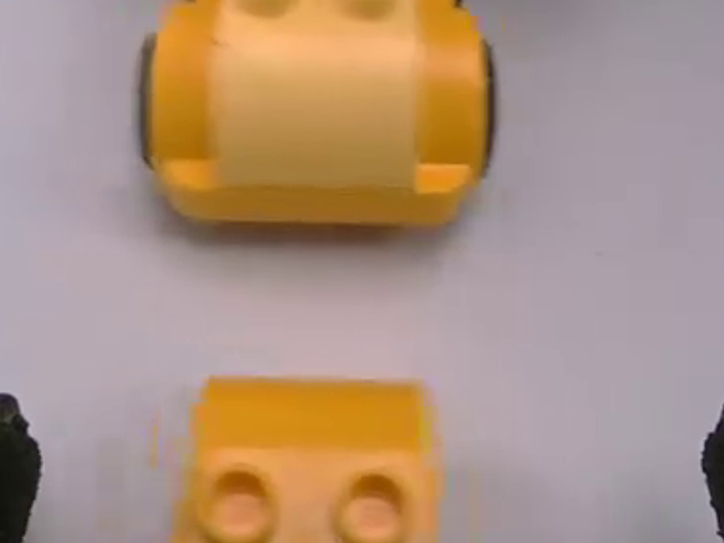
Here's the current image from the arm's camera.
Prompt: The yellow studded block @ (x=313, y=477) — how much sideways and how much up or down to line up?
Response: 0.7 centimetres to the left, 0.4 centimetres down

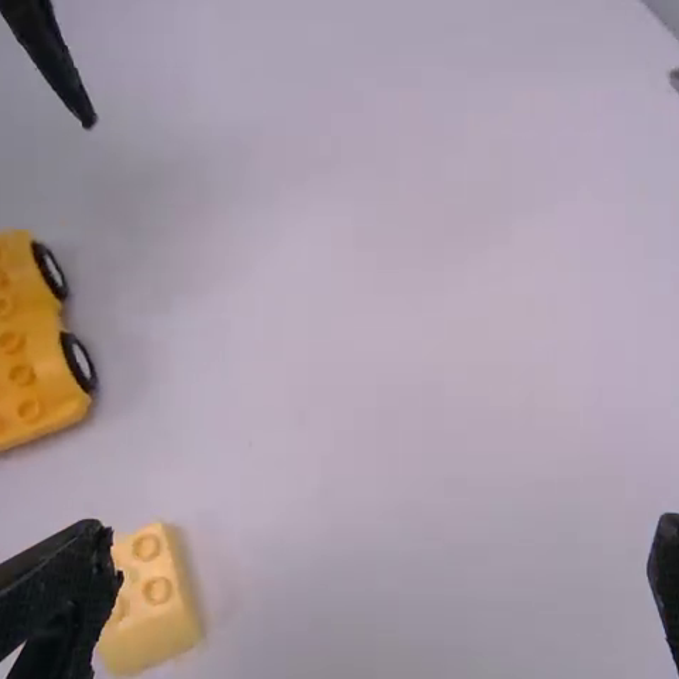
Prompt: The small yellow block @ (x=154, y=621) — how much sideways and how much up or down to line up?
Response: 8.1 centimetres to the left, 10.1 centimetres down

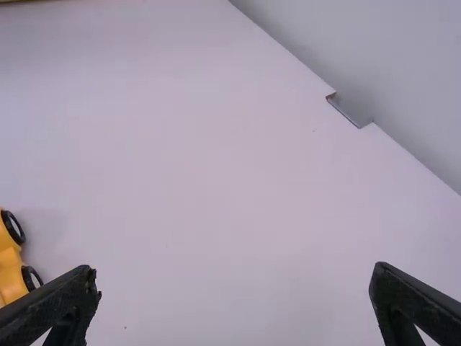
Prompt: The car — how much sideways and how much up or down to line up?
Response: 13.0 centimetres to the left, 5.8 centimetres down

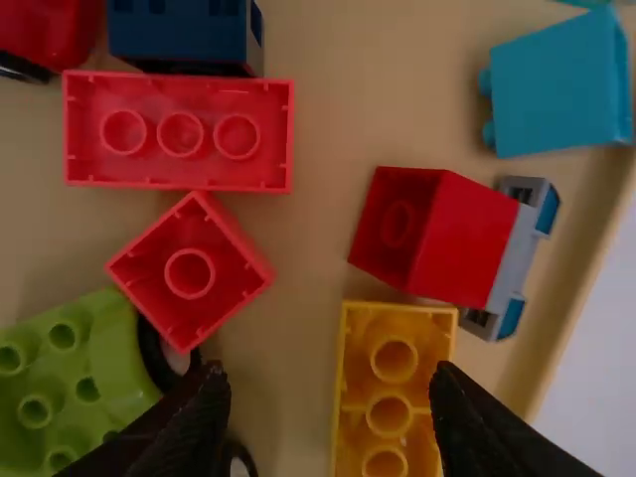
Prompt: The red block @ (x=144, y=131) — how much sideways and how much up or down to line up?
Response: 5.1 centimetres to the left, 5.3 centimetres up

